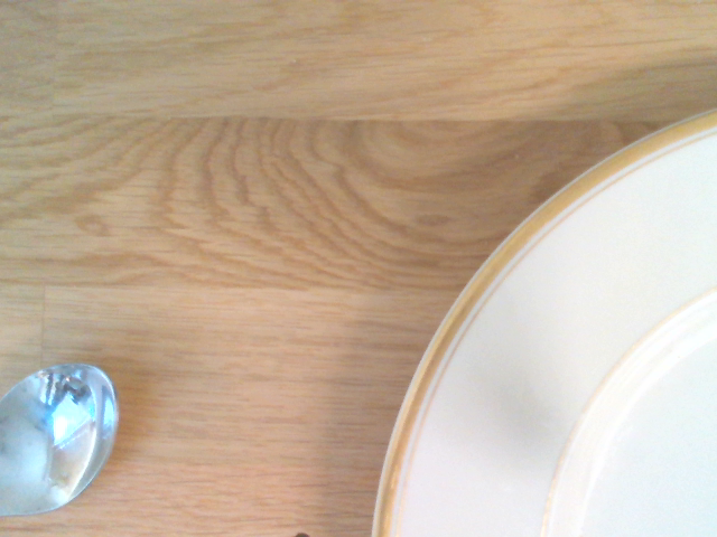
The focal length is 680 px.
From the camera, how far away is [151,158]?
0.667 ft

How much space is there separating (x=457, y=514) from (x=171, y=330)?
9.4 centimetres

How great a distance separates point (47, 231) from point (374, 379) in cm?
10.6

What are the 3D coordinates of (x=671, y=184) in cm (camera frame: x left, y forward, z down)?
(-7.8, 17.2, -2.0)

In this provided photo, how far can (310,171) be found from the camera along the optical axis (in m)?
0.201

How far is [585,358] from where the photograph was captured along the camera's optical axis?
17.6cm

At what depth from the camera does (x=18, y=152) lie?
0.204 m

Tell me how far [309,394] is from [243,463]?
27mm

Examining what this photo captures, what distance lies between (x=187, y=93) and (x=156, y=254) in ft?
0.162

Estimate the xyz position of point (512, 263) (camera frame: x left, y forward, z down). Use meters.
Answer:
(-0.039, 0.174, 0.000)

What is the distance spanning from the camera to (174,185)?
0.203 meters

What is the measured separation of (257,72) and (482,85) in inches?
2.65

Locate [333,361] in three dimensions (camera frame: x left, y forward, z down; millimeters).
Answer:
(8, 196, 29)

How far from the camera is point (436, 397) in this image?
0.175 meters

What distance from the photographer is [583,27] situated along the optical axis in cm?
20.2

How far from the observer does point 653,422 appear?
0.600 ft

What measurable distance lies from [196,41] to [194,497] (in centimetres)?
13.4

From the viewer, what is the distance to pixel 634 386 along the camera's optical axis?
0.181 meters
